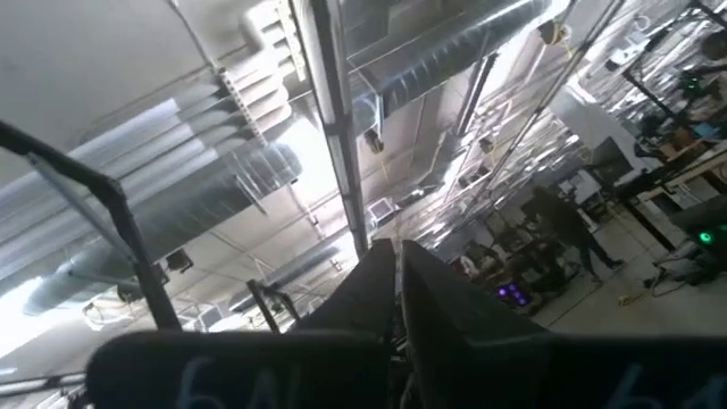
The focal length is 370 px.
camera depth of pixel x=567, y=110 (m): 3.85
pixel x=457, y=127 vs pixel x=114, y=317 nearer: pixel x=114, y=317
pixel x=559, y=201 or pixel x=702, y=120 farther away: pixel x=559, y=201
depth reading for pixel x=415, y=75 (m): 2.77
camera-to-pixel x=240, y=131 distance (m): 2.47
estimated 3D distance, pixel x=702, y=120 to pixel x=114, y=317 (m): 4.64
